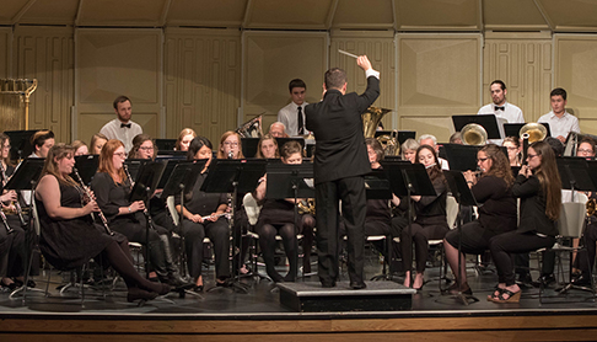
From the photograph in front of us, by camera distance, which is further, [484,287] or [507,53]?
[507,53]

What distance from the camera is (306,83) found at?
819 inches

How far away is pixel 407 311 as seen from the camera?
31.7 feet

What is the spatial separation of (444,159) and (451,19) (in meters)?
6.00

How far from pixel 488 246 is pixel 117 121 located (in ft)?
24.1

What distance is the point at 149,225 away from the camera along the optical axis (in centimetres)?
1133

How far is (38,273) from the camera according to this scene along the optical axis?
1246cm

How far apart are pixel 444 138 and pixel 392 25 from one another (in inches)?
67.4

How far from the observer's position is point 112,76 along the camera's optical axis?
20582mm

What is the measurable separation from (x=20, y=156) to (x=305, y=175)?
13.7 feet

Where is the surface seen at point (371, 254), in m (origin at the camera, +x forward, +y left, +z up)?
(16.23, -0.76, -0.87)

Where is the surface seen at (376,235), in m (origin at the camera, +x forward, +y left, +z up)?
(11.87, -0.60, -0.49)

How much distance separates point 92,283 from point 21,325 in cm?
253

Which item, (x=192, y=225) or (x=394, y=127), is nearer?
(x=192, y=225)

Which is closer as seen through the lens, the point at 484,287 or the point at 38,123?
the point at 484,287

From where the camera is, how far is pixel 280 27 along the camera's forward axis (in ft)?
68.4

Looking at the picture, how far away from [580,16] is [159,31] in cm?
561

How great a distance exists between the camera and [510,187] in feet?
35.9

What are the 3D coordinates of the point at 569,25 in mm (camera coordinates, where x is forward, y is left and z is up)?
(20775, -3623, 1947)

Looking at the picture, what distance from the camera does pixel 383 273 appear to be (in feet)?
40.1

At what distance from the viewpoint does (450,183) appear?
10.7 meters
